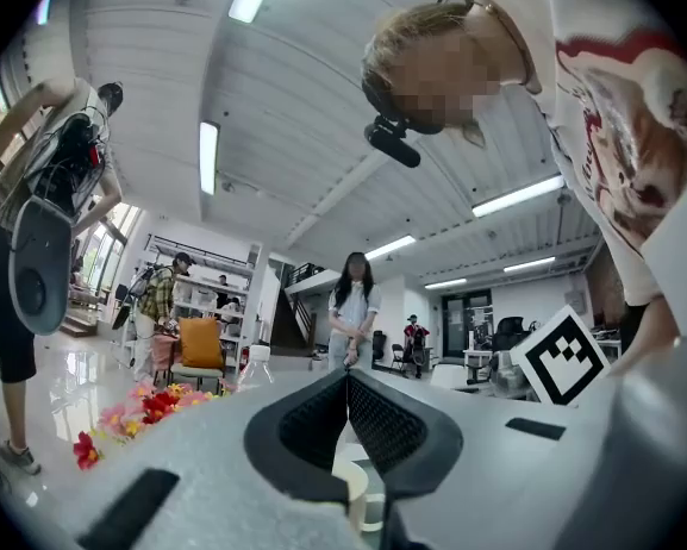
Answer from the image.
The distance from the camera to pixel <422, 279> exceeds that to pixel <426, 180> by 11 feet.
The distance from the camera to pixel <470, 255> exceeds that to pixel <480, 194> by 5 feet.
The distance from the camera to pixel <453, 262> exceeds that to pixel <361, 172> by 8 feet.
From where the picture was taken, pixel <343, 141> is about 6 feet away.
